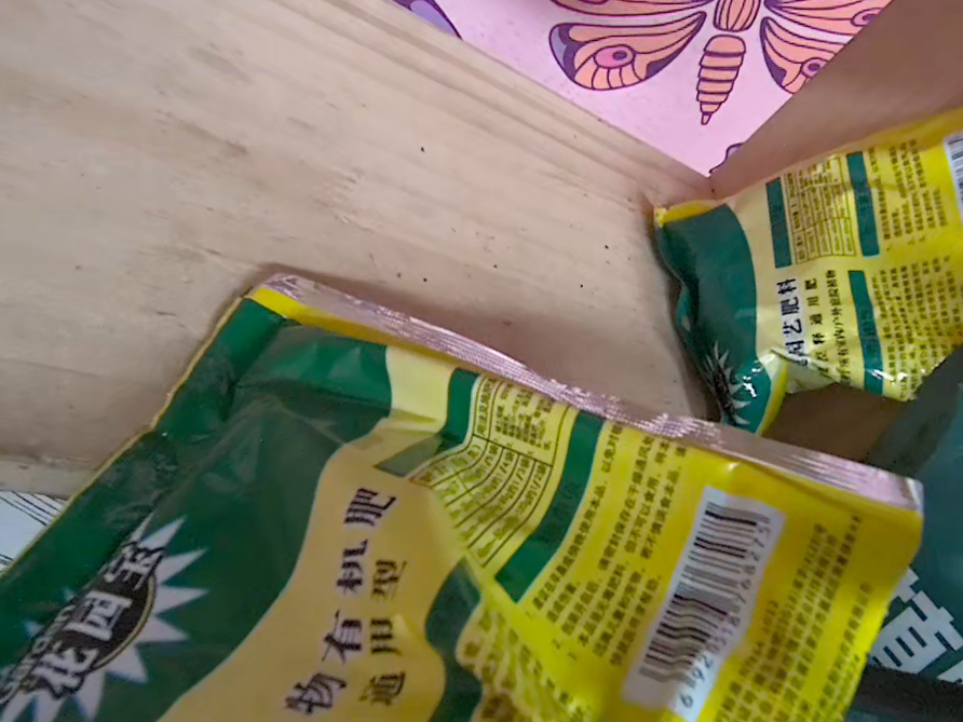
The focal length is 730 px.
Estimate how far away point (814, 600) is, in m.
0.115
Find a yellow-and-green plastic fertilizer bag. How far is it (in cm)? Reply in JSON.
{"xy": [403, 568], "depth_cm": 10.9}
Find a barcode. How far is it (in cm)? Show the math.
Location: (705, 612)
Endpoints: (663, 709), (751, 500)
Size in the image = sqrt((751 - 663)^2 + (709 - 500)^2) = 227 px
Real size ≈ 3.5 cm
Distance from the camera = focal length * real size / size in the image = 730 * 3.5 / 227 = 11.3 cm
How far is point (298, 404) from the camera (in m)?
0.141
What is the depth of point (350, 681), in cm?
9.6
